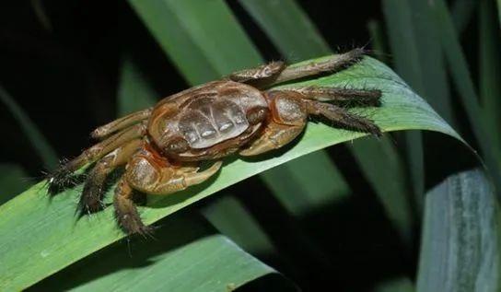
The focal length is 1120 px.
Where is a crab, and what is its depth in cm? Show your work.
Pixel: (209, 132)
Opposite edges: (52, 187), (378, 90)
Size in pixels = √((378 − 52)² + (187 − 90)²) = 340 px
Physical size ≈ 6.0 cm
Distance from the camera = focal length × physical size / size in pixels = 1120 × 6.0 / 340 = 19.8 cm
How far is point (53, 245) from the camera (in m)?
0.177
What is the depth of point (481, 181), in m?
0.197
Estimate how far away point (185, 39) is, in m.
0.212
